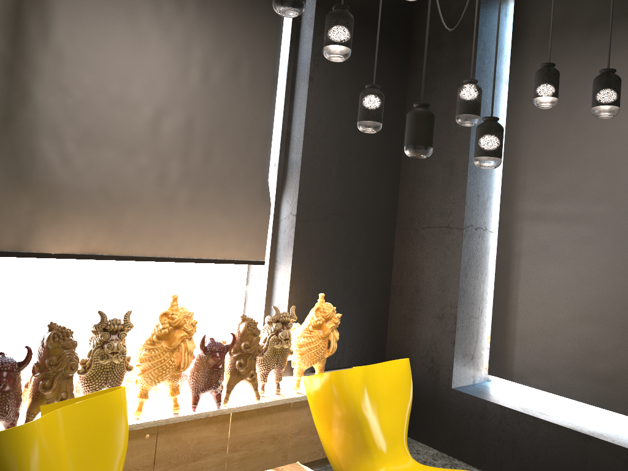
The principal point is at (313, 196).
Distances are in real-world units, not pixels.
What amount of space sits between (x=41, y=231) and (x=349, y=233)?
2229mm

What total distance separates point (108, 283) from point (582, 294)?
329cm

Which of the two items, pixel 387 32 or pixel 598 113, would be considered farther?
pixel 598 113

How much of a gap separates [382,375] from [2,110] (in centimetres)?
257

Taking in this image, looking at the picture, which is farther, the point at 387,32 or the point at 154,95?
the point at 387,32

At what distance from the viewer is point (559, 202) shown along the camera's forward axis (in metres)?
4.06

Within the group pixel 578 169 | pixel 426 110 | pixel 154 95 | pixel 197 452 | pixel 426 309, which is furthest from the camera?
pixel 426 309

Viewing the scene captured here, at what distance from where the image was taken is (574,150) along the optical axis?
13.2ft

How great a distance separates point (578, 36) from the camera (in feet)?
13.4

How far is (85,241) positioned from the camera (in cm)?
324

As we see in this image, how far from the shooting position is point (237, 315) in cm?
426

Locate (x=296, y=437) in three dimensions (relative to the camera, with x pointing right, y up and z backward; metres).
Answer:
(-0.11, -1.56, -3.51)

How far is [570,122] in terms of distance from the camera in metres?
4.06

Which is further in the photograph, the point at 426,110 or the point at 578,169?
the point at 578,169

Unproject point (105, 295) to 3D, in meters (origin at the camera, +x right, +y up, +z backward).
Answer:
(-1.38, -0.66, -3.59)

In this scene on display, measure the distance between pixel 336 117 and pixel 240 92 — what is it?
2.57ft

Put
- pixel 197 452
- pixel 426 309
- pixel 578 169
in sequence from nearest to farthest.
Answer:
1. pixel 197 452
2. pixel 578 169
3. pixel 426 309

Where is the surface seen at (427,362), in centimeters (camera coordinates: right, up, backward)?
(90, -131, -430)

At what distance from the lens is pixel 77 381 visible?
289 cm

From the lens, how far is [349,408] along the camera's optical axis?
112 inches

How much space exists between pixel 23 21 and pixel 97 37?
400 mm

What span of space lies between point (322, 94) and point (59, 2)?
1867 millimetres

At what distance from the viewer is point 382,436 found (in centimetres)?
293
